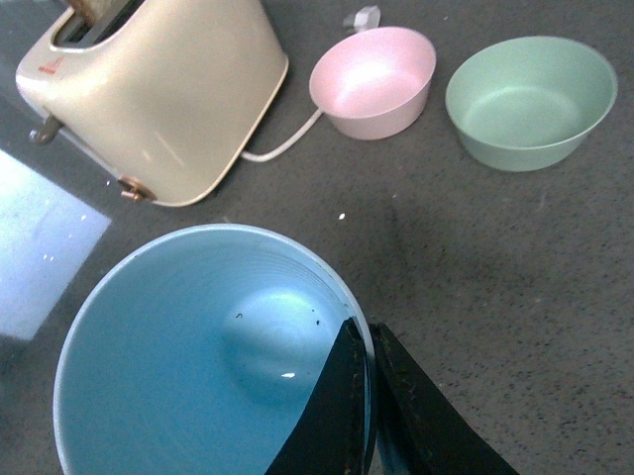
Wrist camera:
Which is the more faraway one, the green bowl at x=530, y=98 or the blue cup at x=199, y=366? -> the green bowl
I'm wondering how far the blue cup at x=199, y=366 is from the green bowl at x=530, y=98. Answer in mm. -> 348 millimeters
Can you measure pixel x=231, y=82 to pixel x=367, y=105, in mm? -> 133 millimeters
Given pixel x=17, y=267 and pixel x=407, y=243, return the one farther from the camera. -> pixel x=17, y=267
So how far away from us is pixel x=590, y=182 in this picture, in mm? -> 298 millimeters
